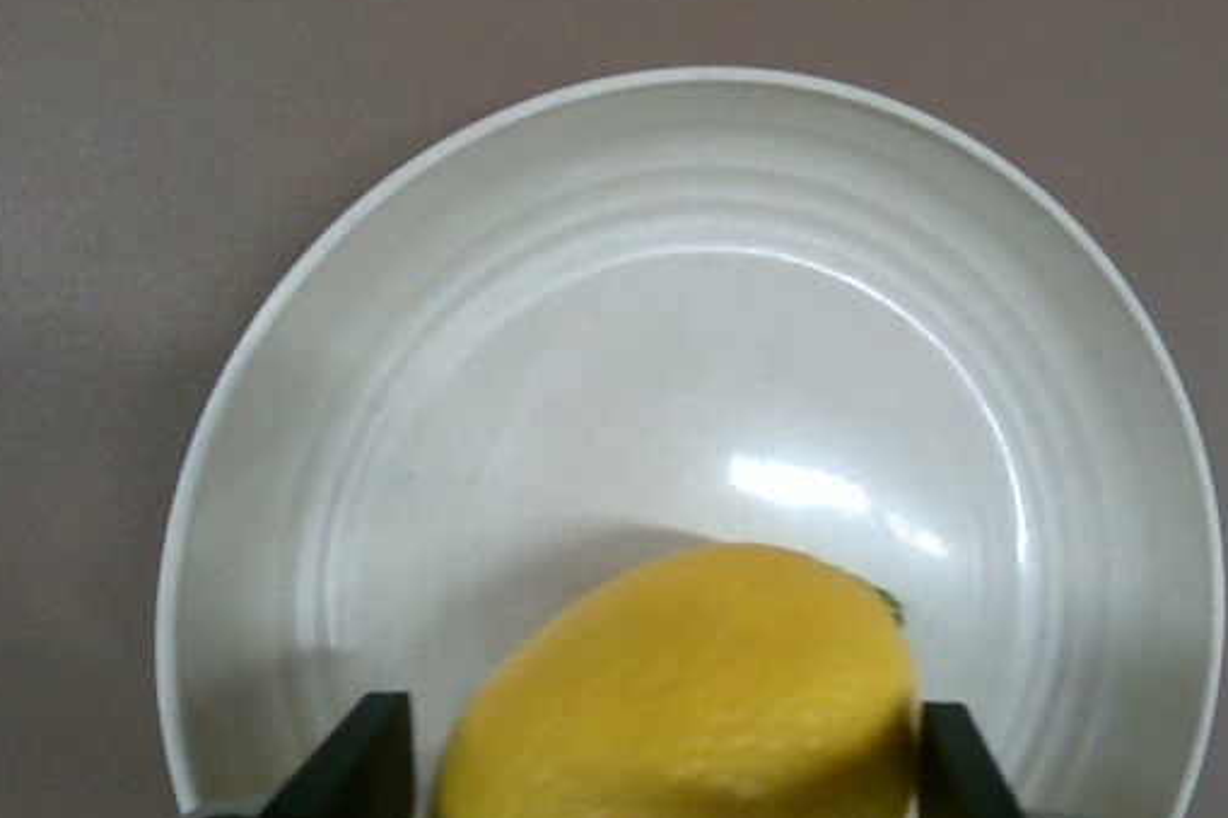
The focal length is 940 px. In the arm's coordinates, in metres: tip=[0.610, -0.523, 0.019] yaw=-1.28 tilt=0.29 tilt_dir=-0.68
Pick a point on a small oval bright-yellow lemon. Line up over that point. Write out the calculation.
Small oval bright-yellow lemon: at (681, 758)
Where the gripper would land: (665, 752)
Offset right in the image ≈ -0.004 m
Offset up in the image ≈ 0.011 m
Image right, in the arm's axes = (cos(yaw), sin(yaw)) = (cos(-1.28), sin(-1.28)) = (0.287, -0.958)
Image up, in the arm's axes = (-sin(yaw), cos(yaw)) = (0.958, 0.287)
Move = offset right · image right + offset up · image up = -0.004 · (0.287, -0.958) + 0.011 · (0.958, 0.287) = (0.009, 0.007) m
New position = tip + move = (0.610, -0.523) + (0.009, 0.007) = (0.619, -0.516) m
Length of the move = √(0.009² + 0.007²) = 0.011 m
Lined up to begin with (within 0.02 m)? 0.011 < 0.02, so yes
